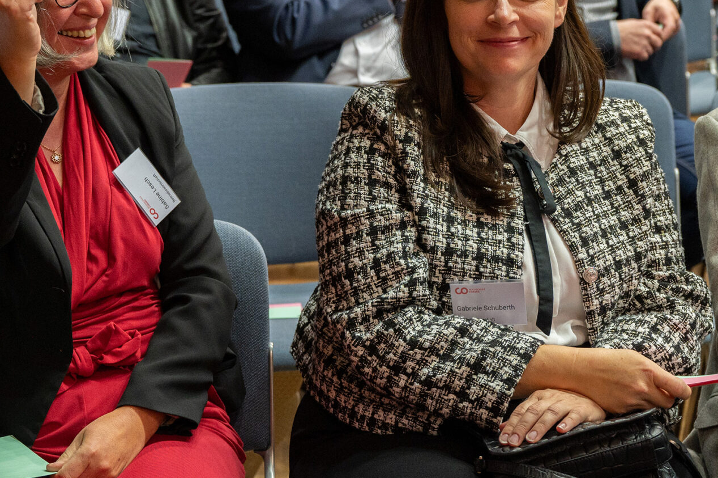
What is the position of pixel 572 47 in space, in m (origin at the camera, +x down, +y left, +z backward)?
(-0.33, -0.37, -2.16)

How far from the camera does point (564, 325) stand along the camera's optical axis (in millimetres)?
2044

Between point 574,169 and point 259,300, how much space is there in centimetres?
57

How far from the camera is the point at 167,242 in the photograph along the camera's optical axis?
6.63 feet

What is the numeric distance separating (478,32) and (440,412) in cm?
61

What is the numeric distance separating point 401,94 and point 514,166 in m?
0.22

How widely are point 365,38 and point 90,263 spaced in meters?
1.92

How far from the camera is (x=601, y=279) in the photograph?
6.60ft

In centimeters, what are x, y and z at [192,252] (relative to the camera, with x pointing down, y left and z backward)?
(2, 26, -201)

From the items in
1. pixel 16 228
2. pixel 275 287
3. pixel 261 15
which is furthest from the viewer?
pixel 261 15

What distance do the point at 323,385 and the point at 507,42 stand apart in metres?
0.62

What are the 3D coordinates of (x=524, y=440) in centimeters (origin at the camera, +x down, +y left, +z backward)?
(29, -24, -182)

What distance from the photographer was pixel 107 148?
2.00m

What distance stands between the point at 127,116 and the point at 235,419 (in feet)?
1.73

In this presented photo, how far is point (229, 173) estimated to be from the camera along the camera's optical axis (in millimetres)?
2812

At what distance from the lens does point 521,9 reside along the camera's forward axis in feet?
6.66

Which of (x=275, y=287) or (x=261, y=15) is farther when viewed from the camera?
(x=261, y=15)

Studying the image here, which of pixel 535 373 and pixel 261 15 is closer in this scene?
pixel 535 373

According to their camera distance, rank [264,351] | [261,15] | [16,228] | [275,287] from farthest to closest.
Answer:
[261,15], [275,287], [264,351], [16,228]

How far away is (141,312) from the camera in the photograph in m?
2.00

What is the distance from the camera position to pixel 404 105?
6.70 ft

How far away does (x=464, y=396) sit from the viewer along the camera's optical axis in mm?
1868

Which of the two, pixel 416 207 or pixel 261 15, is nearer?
pixel 416 207
